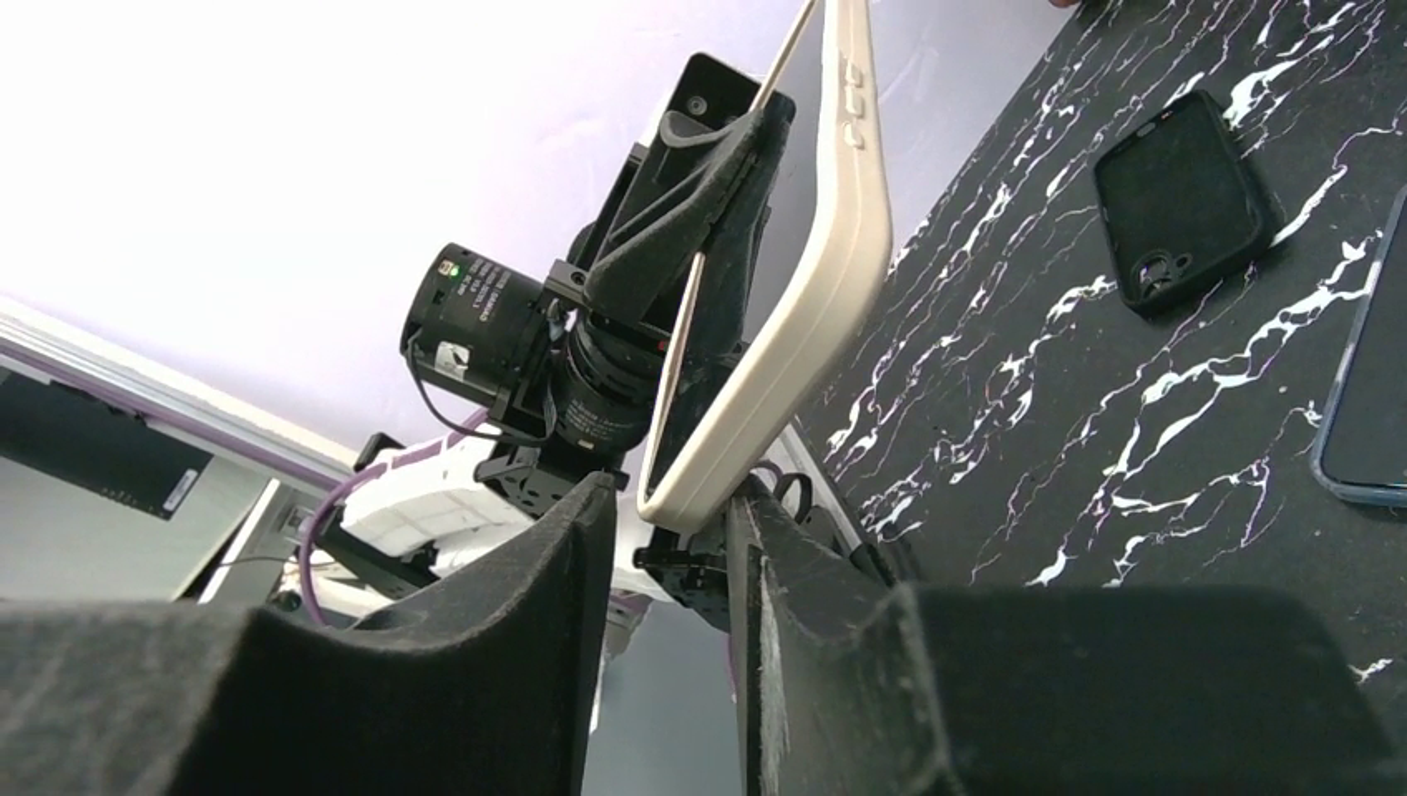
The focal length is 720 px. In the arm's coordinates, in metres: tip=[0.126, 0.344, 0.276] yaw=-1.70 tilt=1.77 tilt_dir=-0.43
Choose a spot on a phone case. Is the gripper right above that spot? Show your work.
Phone case: at (1351, 493)
Spot straight below the gripper: below the image
Offset right in the image ≈ 0.082 m
Offset up in the image ≈ 0.088 m
Image right, in the arm's axes = (cos(yaw), sin(yaw)) = (cos(-1.70), sin(-1.70)) = (-0.129, -0.992)
Image up, in the arm's axes = (-sin(yaw), cos(yaw)) = (0.992, -0.129)
Move = offset right · image right + offset up · image up = 0.082 · (-0.129, -0.992) + 0.088 · (0.992, -0.129) = (0.077, -0.093) m
Goal = tip + move = (0.126, 0.344) + (0.077, -0.093) = (0.203, 0.251) m
Length of the move = √(0.077² + (-0.093)²) = 0.121 m
Lined up (within 0.02 m)? 0.121 ≥ 0.02, so no
